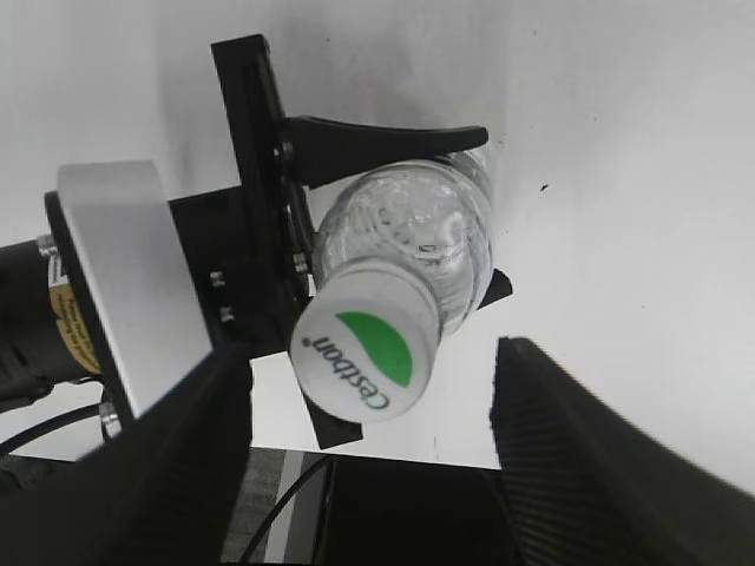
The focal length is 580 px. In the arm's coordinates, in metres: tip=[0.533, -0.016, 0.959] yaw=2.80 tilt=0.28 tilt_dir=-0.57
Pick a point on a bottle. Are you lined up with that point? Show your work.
Bottle: at (402, 248)
Where the gripper would land: (380, 370)
Gap right in the image ≈ -0.007 m (as if seen from straight overhead; perspective puts the point's pixel right of the landing spot)
Gap up in the image ≈ 0.008 m
Image right, in the arm's axes = (cos(yaw), sin(yaw)) = (cos(2.80), sin(2.80)) = (-0.942, 0.335)
Image up, in the arm's axes = (-sin(yaw), cos(yaw)) = (-0.335, -0.942)
Move = gap right * image right + gap up * image up = -0.007 * (-0.942, 0.335) + 0.008 * (-0.335, -0.942) = (0.004, -0.010) m
Target = tip + move = (0.533, -0.016) + (0.004, -0.010) = (0.537, -0.026) m
Distance to move = sqrt(0.004^2 + (-0.010)^2) = 0.011 m
Lined up (within 0.02 m)? 0.011 < 0.02, so yes
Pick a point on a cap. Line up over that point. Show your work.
Cap: at (366, 339)
Where the gripper would land: (380, 370)
Gap right in the image ≈ -0.004 m
Gap up in the image ≈ 0.007 m
Image right, in the arm's axes = (cos(yaw), sin(yaw)) = (cos(2.80), sin(2.80)) = (-0.942, 0.335)
Image up, in the arm's axes = (-sin(yaw), cos(yaw)) = (-0.335, -0.942)
Move = gap right * image right + gap up * image up = -0.004 * (-0.942, 0.335) + 0.007 * (-0.335, -0.942) = (0.001, -0.008) m
Target = tip + move = (0.533, -0.016) + (0.001, -0.008) = (0.534, -0.024) m
Distance to move = sqrt(0.001^2 + (-0.008)^2) = 0.008 m
Already lined up (within 0.02 m)? 0.008 < 0.02, so yes
